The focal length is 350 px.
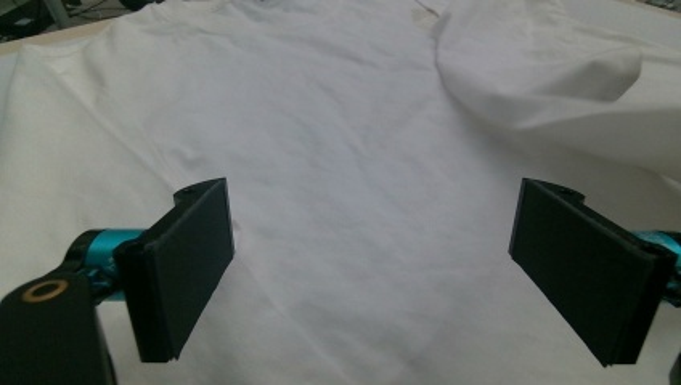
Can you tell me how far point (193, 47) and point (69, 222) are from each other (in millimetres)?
187

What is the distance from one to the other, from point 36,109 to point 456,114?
0.926 ft

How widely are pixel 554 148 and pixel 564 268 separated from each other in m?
0.181

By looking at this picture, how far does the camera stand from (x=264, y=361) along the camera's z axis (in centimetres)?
13.1

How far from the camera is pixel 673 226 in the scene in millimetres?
192

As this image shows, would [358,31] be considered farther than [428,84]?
Yes

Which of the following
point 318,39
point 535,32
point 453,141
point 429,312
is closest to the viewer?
point 429,312

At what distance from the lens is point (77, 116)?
222mm

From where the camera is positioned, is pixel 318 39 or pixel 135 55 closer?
pixel 135 55

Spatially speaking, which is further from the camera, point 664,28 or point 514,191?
point 664,28

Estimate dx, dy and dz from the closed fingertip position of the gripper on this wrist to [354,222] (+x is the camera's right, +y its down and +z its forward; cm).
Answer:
(-0.3, 0.8, 6.5)

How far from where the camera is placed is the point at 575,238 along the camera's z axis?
0.265 feet

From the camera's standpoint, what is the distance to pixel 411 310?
0.488 feet

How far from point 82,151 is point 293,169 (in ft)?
0.401

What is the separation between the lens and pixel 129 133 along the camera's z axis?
0.701ft

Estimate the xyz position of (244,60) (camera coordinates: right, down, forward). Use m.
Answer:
(-0.078, -0.108, 0.284)

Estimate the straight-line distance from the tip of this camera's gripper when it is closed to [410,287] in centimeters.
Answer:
5.9

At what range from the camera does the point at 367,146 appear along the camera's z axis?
0.722 feet

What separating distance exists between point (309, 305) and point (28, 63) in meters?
0.287

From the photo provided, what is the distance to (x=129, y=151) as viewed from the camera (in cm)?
20.3

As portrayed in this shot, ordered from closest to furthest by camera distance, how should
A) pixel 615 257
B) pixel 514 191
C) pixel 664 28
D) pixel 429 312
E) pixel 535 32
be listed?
pixel 615 257 < pixel 429 312 < pixel 514 191 < pixel 535 32 < pixel 664 28

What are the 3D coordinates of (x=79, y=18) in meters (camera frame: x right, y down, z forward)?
(-1.315, -0.878, 1.741)

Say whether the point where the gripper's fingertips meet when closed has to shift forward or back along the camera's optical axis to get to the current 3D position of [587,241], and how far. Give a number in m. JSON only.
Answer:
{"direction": "back", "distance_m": 0.036}

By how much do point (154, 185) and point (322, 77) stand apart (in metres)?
0.149

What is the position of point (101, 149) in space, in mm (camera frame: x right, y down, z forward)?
(-140, -25, 203)

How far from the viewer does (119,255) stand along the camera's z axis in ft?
0.214

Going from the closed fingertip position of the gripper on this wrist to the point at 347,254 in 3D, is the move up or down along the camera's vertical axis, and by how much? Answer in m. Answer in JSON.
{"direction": "down", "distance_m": 0.022}
